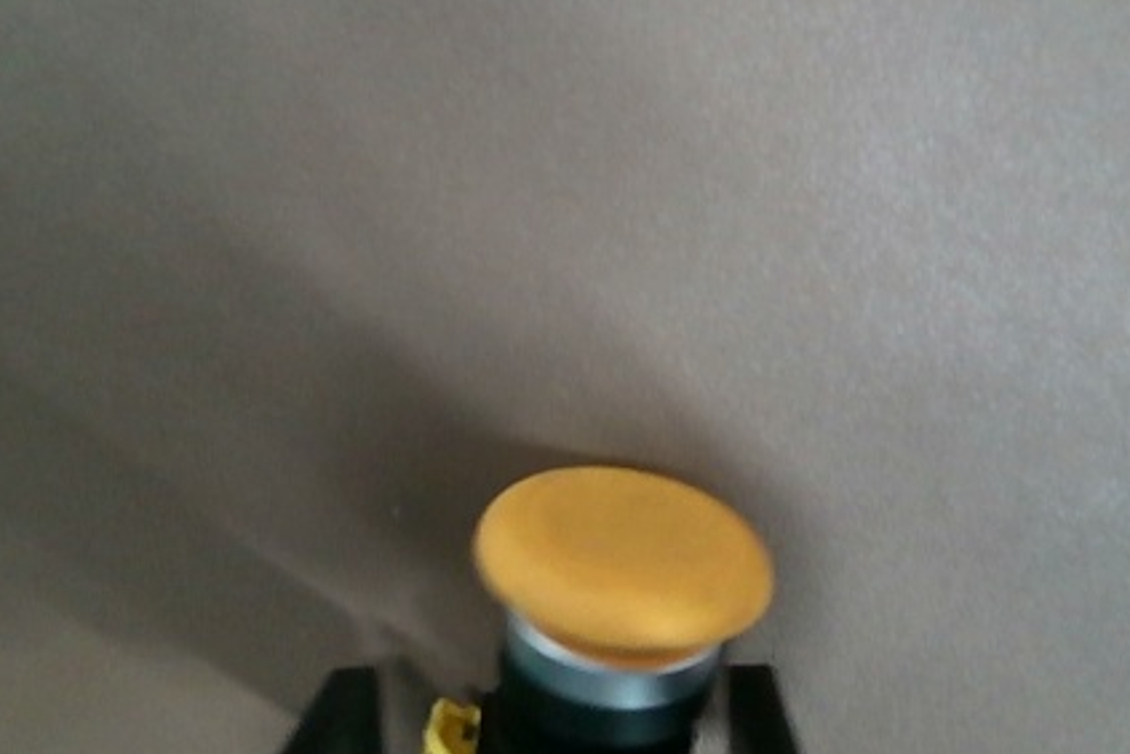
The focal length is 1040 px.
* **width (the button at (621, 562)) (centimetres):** 3.8
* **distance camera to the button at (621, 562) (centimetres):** 13.1
